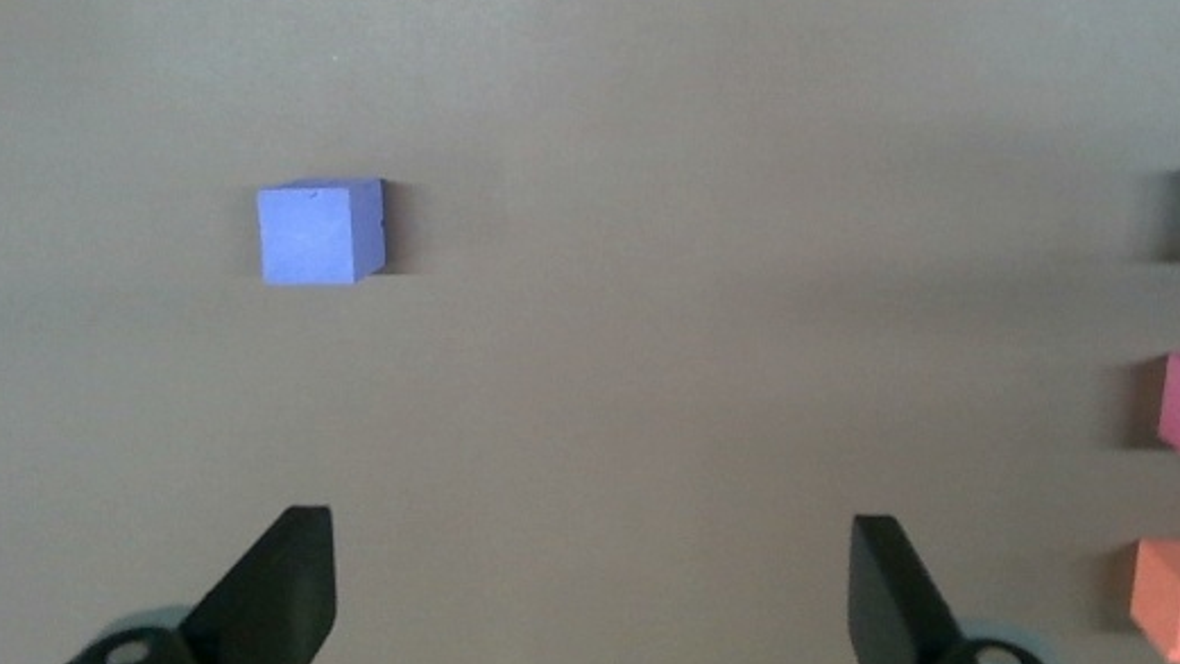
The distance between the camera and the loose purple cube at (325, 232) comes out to 21.3 inches.
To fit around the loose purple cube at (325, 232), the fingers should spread 3.1 inches.
